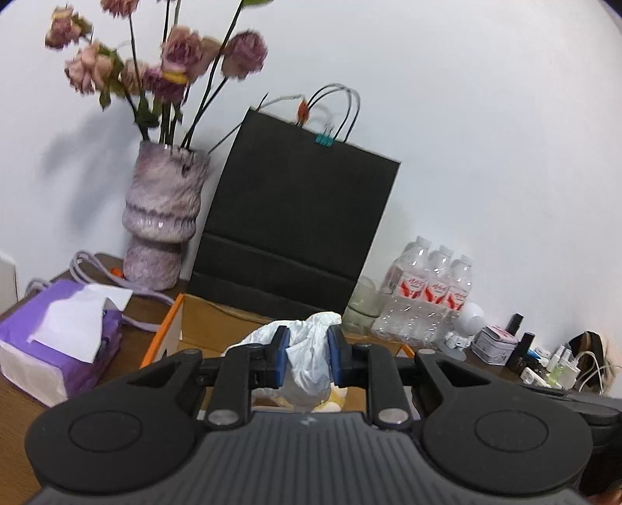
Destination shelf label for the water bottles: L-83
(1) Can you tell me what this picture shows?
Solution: A black robotic gripper is in front of a cluttered table against a white wall, with flowers in a vase, a dark bag, bottles and a box holding crumpled white material.
(2) Looking at this photo, what's the depth of the black paper bag seen at (296, 233) in m? Round it.
Solution: 0.44 m
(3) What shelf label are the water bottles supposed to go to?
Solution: The water bottles should go to shelf L-83.
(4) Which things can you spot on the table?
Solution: Vase of flowers, black bag, water bottles, tissue pack, open box
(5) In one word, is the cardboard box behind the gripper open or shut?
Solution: Open
(6) How far from the camera would you say the crumpled white tissue seen at (311, 365) is in m? Round it.
Solution: 0.13 m
